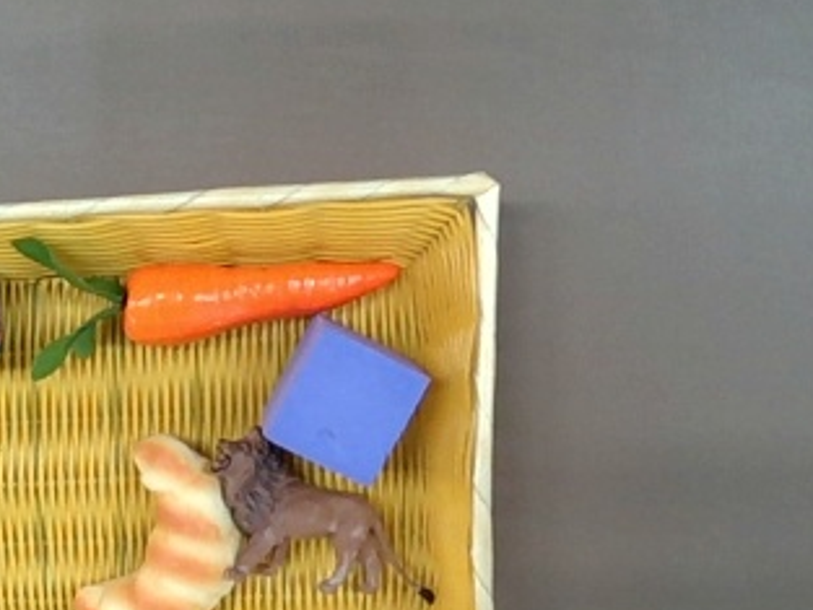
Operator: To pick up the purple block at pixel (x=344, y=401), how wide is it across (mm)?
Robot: Something like 63 millimeters.
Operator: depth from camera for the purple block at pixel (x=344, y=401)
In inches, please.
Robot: Roughly 19 inches from the viewpoint.
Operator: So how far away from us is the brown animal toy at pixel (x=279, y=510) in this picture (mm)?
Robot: Its depth is about 522 millimeters.
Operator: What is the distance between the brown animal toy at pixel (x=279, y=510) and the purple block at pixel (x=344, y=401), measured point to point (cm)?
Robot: Estimated: 8 centimeters.
